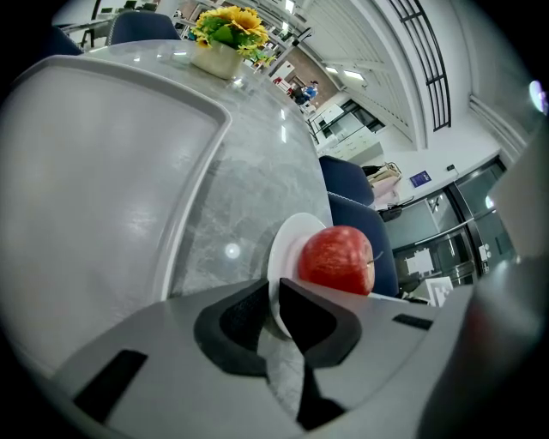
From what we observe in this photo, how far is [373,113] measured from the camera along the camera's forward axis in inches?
117.25

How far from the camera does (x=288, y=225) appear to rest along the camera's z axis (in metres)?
0.143

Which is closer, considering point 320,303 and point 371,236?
point 320,303

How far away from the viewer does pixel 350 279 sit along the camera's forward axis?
10.4 centimetres

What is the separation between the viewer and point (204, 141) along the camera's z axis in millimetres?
109

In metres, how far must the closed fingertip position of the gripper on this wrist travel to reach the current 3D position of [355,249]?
0.074

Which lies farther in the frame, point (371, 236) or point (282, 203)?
point (371, 236)

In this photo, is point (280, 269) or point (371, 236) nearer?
point (280, 269)

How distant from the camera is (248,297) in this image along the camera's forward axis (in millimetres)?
75

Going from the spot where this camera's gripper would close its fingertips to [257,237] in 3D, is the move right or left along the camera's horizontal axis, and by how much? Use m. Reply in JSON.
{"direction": "left", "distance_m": 0.024}

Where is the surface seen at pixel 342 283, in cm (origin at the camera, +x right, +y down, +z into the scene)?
(6.4, 6.1, 10.5)

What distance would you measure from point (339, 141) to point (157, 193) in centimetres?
476.3

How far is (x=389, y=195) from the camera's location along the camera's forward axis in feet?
7.299

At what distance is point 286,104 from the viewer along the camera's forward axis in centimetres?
44.9

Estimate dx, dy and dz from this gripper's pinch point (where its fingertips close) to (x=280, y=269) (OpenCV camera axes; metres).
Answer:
(-0.001, -0.002, 0.014)

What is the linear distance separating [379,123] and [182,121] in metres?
5.247

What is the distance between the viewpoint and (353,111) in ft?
11.844

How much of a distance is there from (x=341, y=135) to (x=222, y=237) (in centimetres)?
499.6

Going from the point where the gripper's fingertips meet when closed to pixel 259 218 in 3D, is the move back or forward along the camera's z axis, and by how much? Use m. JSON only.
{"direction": "forward", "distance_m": 0.030}

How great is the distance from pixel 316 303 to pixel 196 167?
0.132m

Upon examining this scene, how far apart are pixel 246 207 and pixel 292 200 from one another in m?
0.084

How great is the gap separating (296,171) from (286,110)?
0.346 metres

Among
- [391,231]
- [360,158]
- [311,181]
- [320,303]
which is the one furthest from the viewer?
[360,158]

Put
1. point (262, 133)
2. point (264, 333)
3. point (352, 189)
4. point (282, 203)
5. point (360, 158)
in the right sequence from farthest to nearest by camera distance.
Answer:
point (360, 158), point (352, 189), point (262, 133), point (282, 203), point (264, 333)

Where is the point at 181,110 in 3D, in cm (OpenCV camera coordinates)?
(-9.9, -11.7, 9.8)

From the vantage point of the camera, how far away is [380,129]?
2.722 meters

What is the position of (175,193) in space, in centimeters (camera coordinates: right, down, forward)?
(-7.3, -1.8, 8.2)
